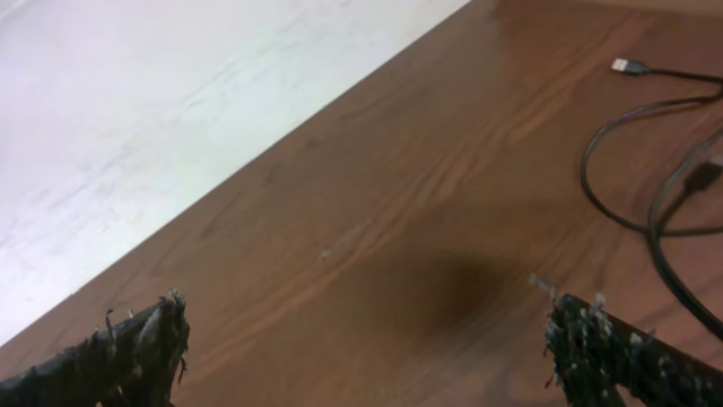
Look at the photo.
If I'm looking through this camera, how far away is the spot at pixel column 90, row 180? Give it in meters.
0.584 meters
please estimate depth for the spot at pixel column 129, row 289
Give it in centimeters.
59.6 centimeters
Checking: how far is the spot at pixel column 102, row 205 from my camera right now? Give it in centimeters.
61.2 centimeters
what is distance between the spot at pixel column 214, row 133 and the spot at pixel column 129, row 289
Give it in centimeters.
29.3 centimeters
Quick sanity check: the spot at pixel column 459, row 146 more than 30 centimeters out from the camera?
yep
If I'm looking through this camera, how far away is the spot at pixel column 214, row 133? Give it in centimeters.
63.1 centimeters
